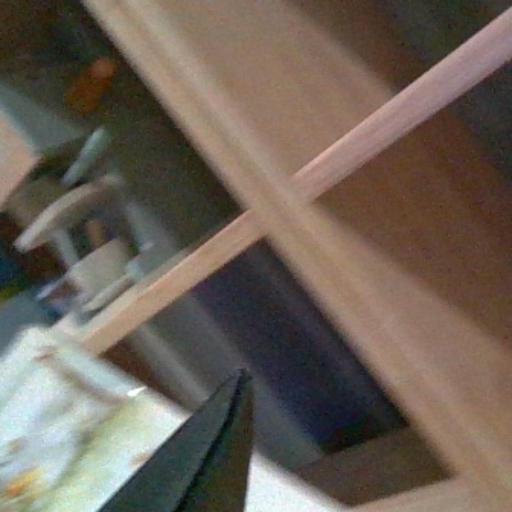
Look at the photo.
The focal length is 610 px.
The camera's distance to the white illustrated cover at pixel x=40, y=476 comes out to 42.1 cm.
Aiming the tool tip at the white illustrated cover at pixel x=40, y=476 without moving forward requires 22.1 cm to the left and 27.4 cm down.
